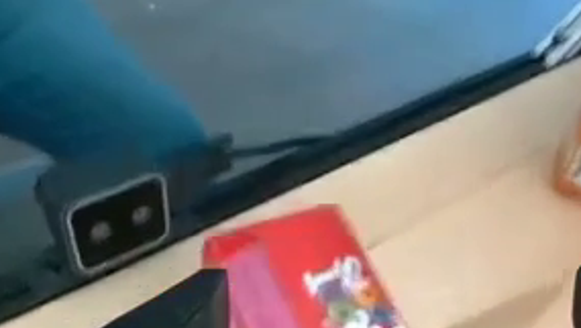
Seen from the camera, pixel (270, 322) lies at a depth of 0.16 m.
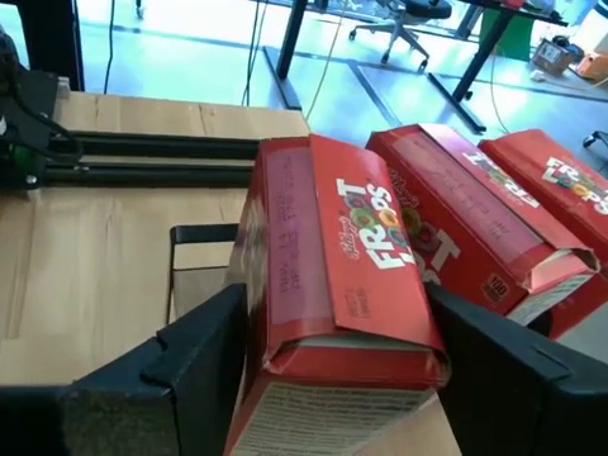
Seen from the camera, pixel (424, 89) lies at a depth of 3.12 m.
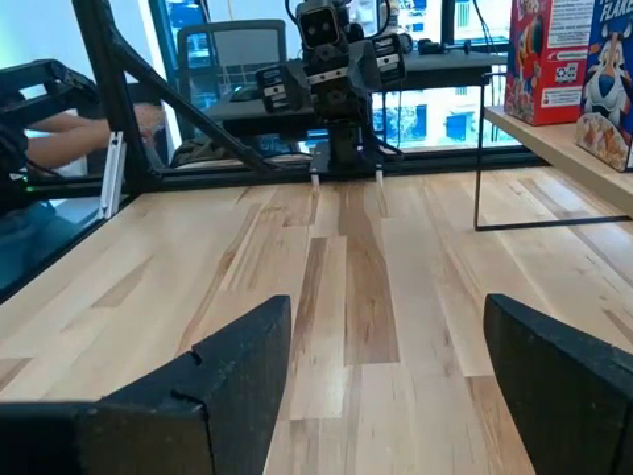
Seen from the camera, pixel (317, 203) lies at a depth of 0.65 m.
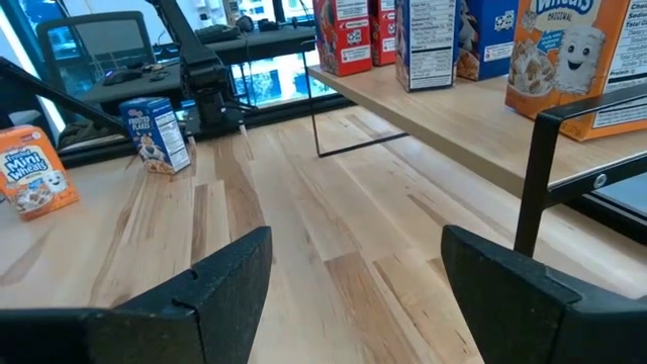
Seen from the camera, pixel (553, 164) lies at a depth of 0.16 m.
